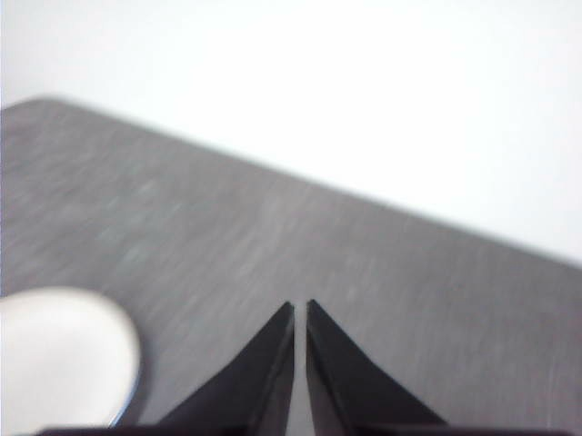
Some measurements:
- For the log: distance between pixel <386, 100> and pixel <114, 157> in millimetres? No need to be exact. Reply in plain English.
- Looks like 515 millimetres.
- I'm trying to figure out how much farther back pixel <516, 36> is than the white plate at <59, 359>. Any idea in millimetres? No need to be exact. Reply in plain English.
- 152 millimetres farther.
- Under 400 millimetres from the camera, pixel <56, 44>? (yes/no)
- no
- From where the camera sits, does pixel <114, 157> lie nearer than pixel <61, 331>? (yes/no)
- no
- Determine whether pixel <445, 118> is located at a distance greater than 1000 millimetres from the camera. (yes/no)
- no
- Say how far pixel <445, 118> is from the white plate at <59, 359>. (in millimetres) No need to be exact. Reply in plain English.
- Roughly 639 millimetres in a straight line.
- Checking: how far is pixel <61, 331> from pixel <516, 36> in millimetres? No need to be exact. Reply in plain English.
- Somewhere around 702 millimetres.
- Tell me the distance from the viewpoint to pixel <386, 100>. (in millimetres) No need to be exact. Reply in plain English.
- Roughly 705 millimetres from the viewpoint.
